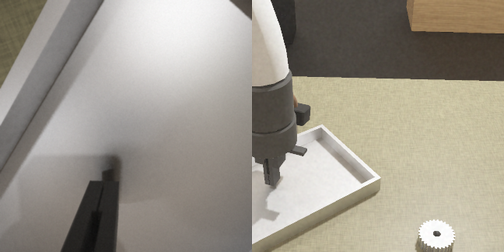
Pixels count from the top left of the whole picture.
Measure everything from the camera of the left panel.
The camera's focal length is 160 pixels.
Q1. Guess how far pixel (x=236, y=218) is from the lens.
A1. 9.4 cm

Q2. Who is nearer to the camera, pixel (x=67, y=40) or pixel (x=216, y=234)?
A2. pixel (x=67, y=40)

Q3. At what distance from the camera does the tray located at (x=131, y=124) appear?
A3. 8.3 cm

Q4. Given 9.6 cm, is pixel (x=180, y=68) nearer the camera than that?
A4. yes

Q5. How far is pixel (x=52, y=123) located from the tray located at (x=131, y=124)?
A5. 4.1 cm

Q6. For the log: distance between pixel (x=46, y=123) and pixel (x=180, y=68)?
A6. 7.2 cm

Q7. the depth at pixel (x=46, y=176)?
A7. 9.0 cm

Q8. Pixel (x=52, y=123) is how far from the camera?
A8. 8.4 cm

